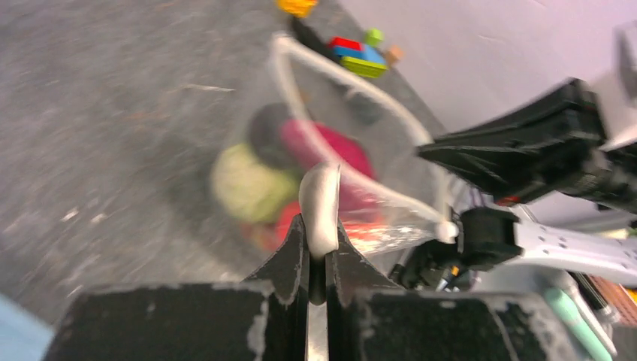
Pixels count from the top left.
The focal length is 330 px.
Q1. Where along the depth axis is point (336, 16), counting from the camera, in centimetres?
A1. 64.4 centimetres

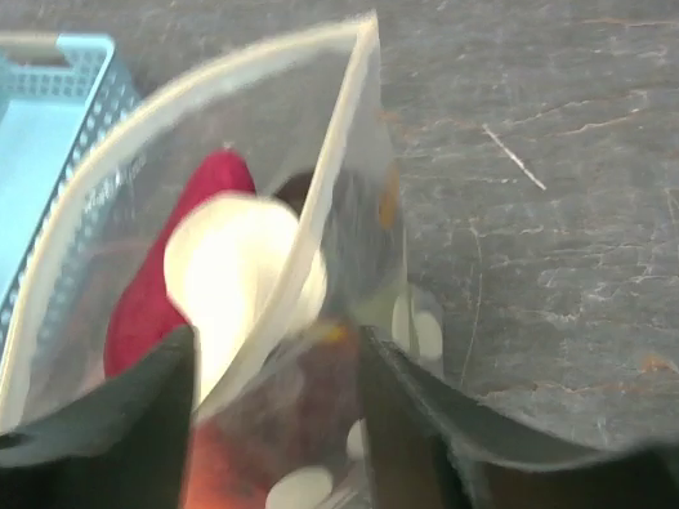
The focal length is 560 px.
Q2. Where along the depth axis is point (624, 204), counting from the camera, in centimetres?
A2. 39.3 centimetres

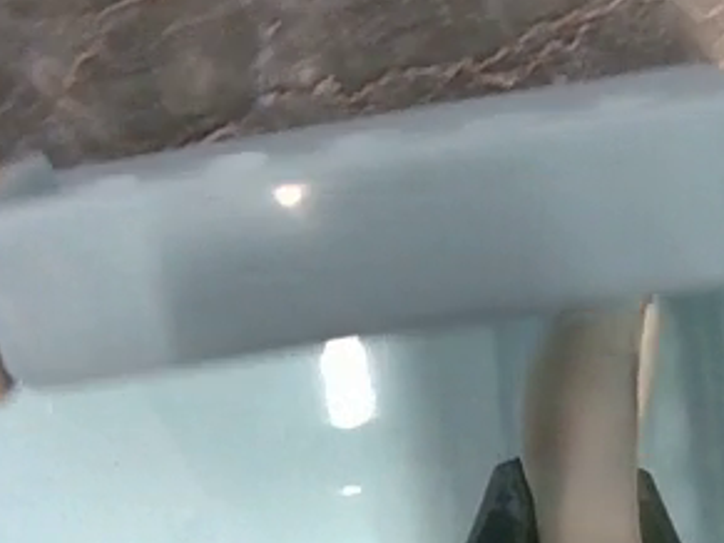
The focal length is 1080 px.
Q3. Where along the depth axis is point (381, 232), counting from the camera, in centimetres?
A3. 6.3 centimetres

